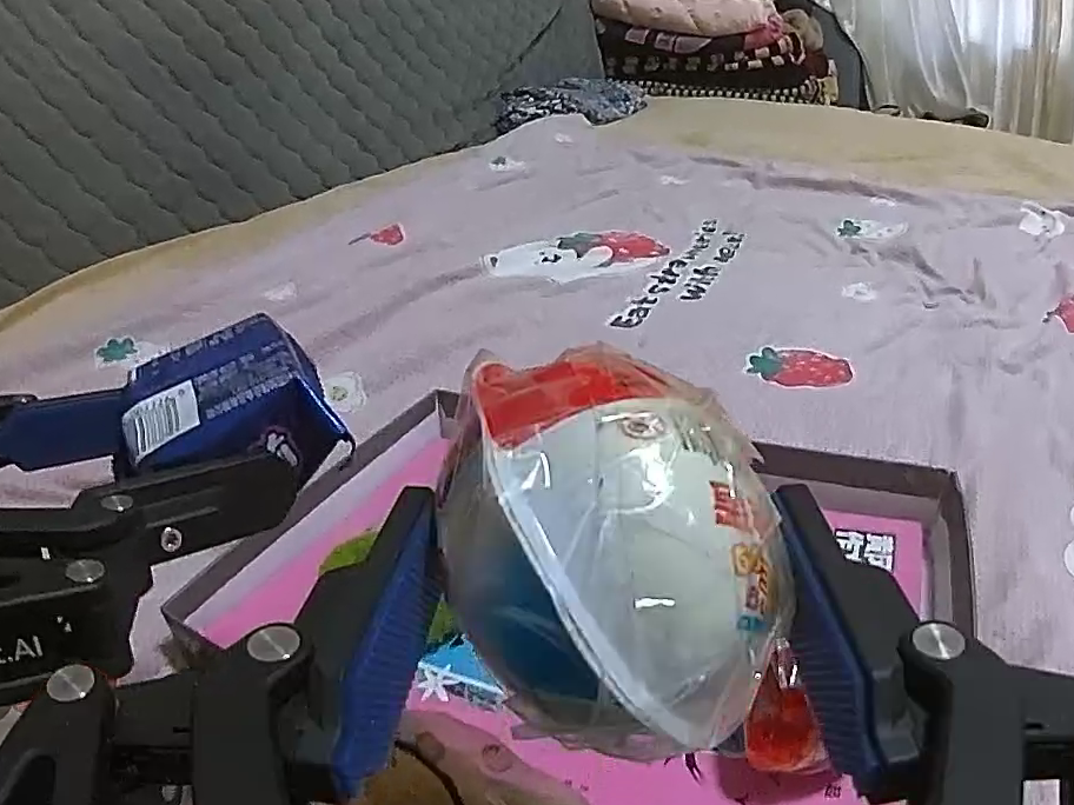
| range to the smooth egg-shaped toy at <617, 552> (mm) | 89 |
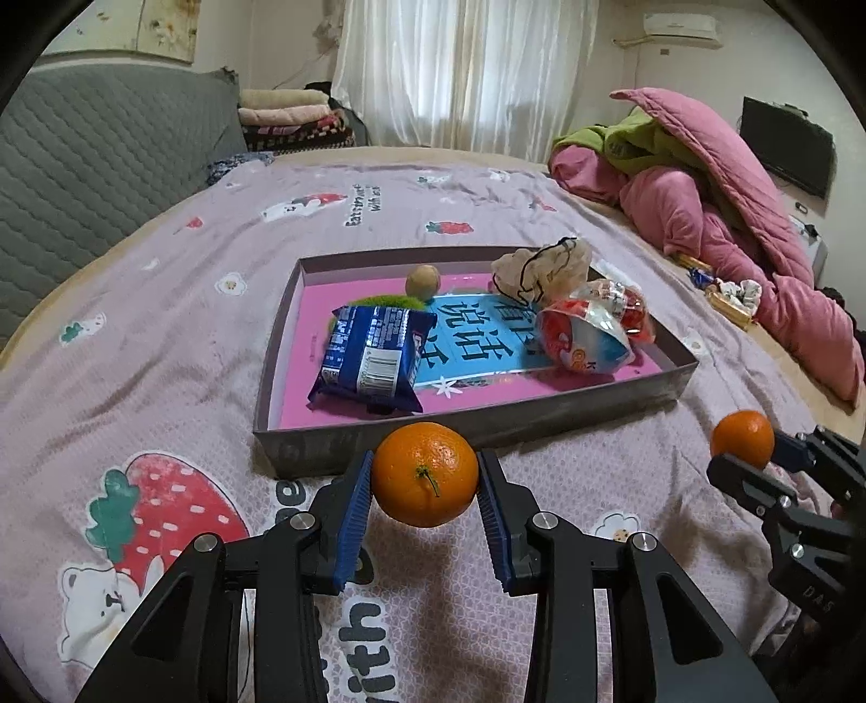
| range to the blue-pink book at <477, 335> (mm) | 259 |
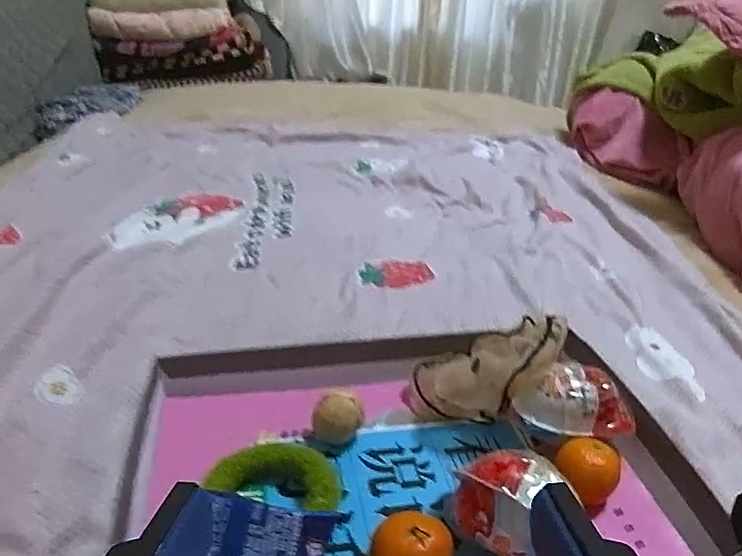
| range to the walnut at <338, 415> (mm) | 301 |
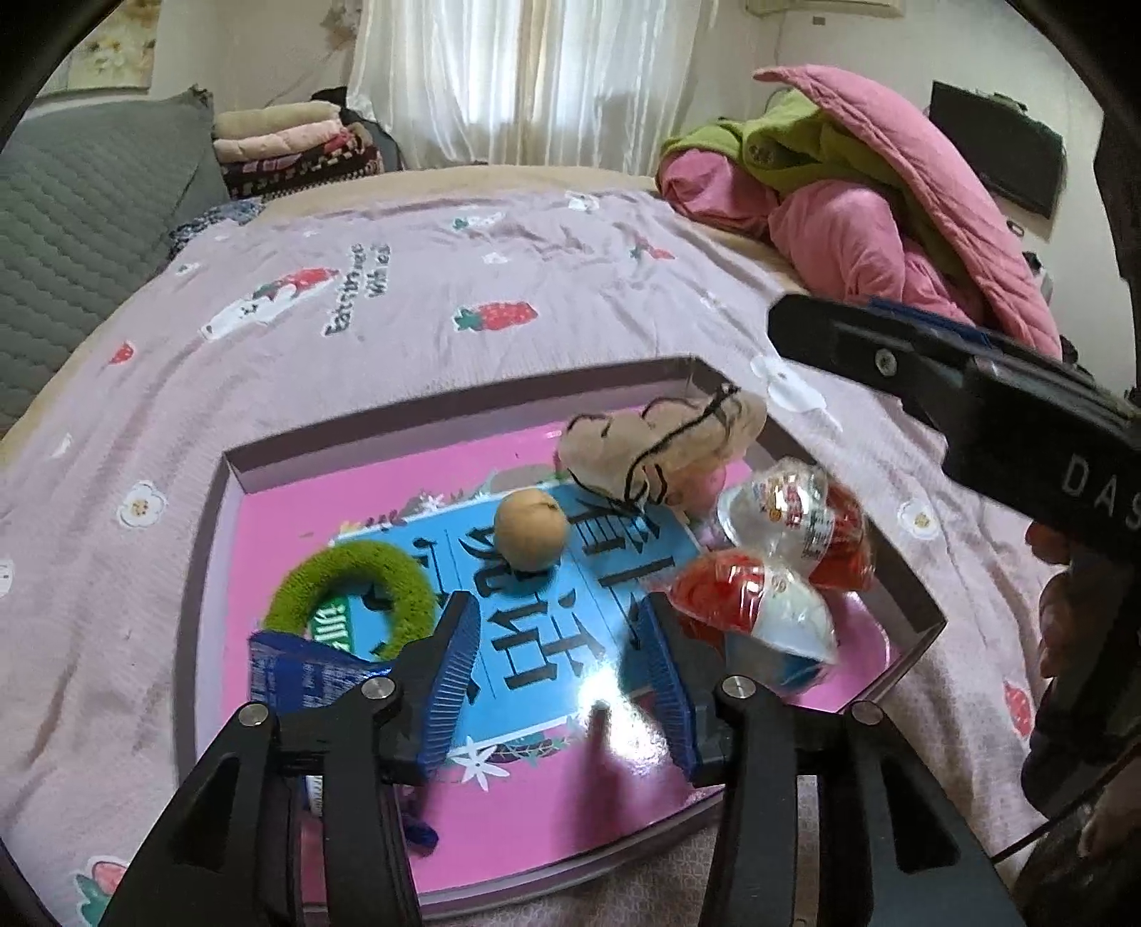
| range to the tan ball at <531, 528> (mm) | 169 |
